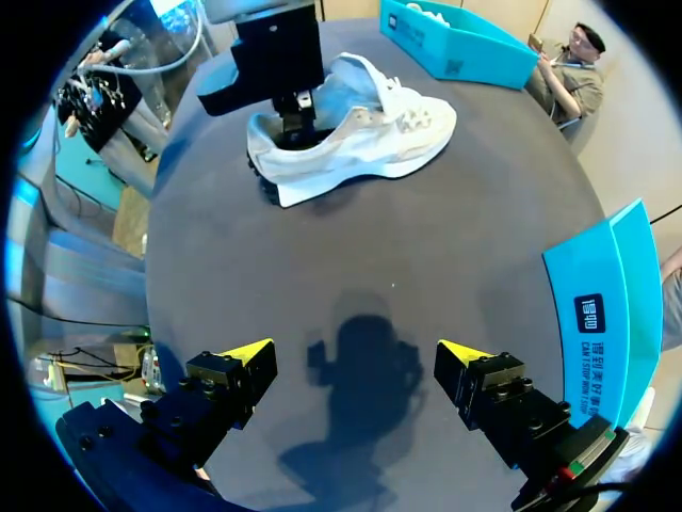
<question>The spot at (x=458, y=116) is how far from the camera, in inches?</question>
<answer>12.4 inches</answer>
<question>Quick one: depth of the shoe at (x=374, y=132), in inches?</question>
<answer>8.3 inches</answer>
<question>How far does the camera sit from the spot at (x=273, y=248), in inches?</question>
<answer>10.6 inches</answer>
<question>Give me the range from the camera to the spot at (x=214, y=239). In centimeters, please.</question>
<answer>27.6 centimeters</answer>
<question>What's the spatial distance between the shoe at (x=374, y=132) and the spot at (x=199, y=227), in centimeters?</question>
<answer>28.2 centimeters</answer>
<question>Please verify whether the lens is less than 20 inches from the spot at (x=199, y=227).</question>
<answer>Yes</answer>
